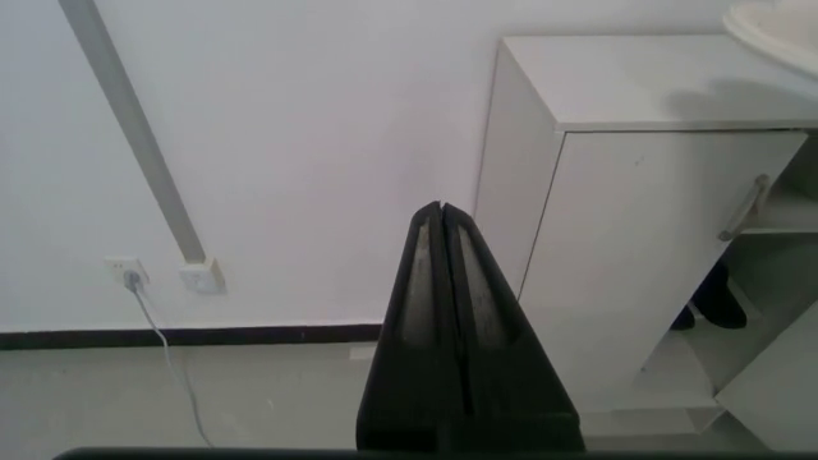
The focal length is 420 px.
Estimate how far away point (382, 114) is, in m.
0.608
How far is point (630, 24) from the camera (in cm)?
54.4
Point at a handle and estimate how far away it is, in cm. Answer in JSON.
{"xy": [745, 207], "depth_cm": 41.1}
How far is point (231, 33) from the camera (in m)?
0.525
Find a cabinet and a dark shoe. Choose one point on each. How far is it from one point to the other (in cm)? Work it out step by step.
Cabinet: at (614, 256), depth ≈ 45.2 cm
Dark shoe: at (717, 300), depth ≈ 68.5 cm
Offset in the image plane ≈ 30.2 cm
Depth offset = 68.5 − 45.2 = 23.3 cm
Distance = √(offset in the image plane² + depth offset²) = √(30.2² + 23.3²) = 38.1 cm
